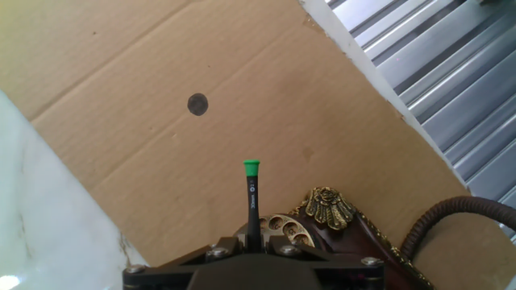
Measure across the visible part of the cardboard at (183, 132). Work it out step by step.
Real size ≈ 38.5 cm
Opposite edges: (39, 132), (418, 132)
Size in pixels = 418 - 39 = 379 px
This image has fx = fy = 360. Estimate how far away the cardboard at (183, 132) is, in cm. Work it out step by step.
Distance from the camera = focal length · real size / size in pixels = 360 · 38.5 / 379 = 36.6 cm
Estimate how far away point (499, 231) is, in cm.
39.0
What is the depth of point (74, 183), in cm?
35.3
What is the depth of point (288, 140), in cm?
37.5
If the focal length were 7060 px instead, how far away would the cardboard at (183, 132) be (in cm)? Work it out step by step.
Distance from the camera = focal length · real size / size in pixels = 7060 · 38.5 / 379 = 717.2 cm
